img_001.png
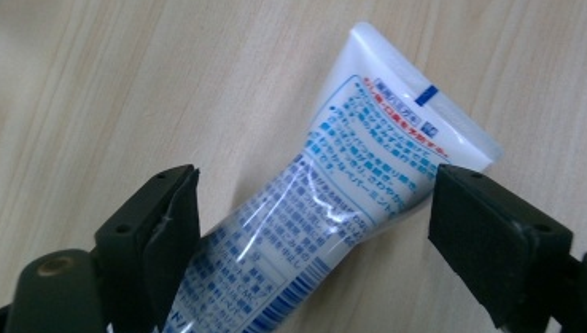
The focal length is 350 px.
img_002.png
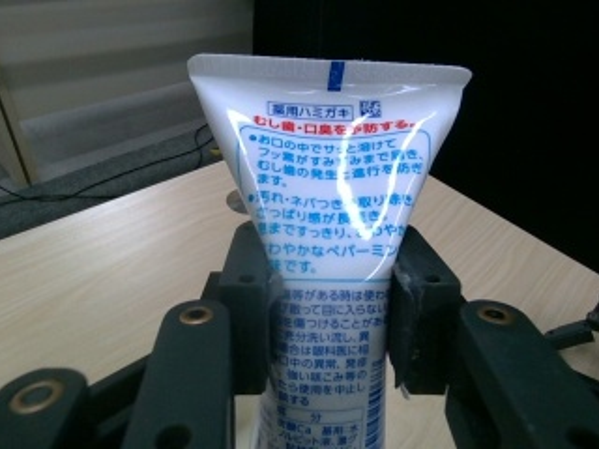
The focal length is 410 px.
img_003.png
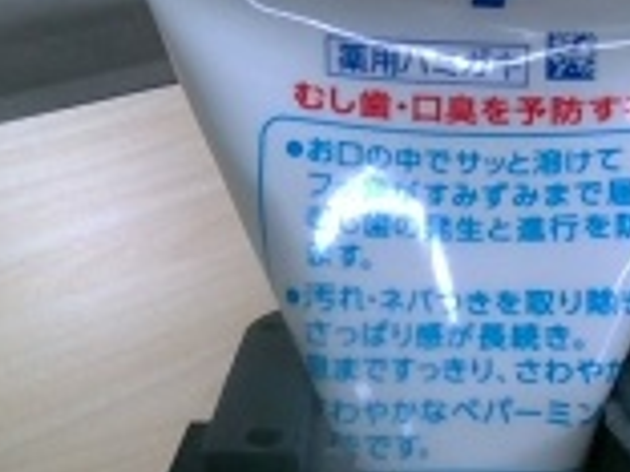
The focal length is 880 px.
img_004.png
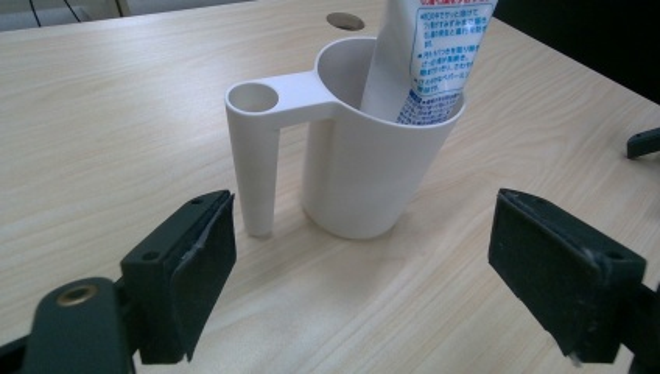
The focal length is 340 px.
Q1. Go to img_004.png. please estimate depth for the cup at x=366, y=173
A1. It's about 16.5 cm away.

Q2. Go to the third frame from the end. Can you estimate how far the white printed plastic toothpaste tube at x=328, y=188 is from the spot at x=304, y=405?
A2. 4.7 cm

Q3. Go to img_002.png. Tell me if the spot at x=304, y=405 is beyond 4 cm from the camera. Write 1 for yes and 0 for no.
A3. 1

